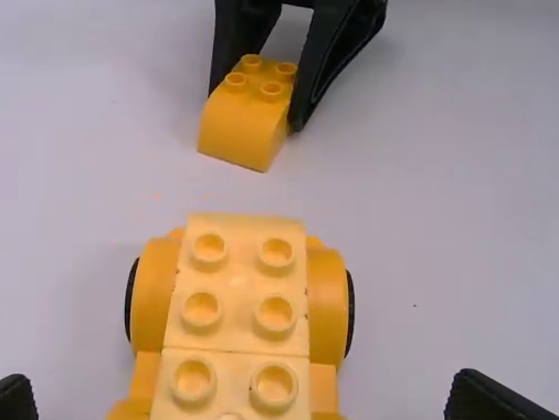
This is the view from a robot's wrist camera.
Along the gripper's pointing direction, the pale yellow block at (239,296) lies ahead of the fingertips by 0.6 in.
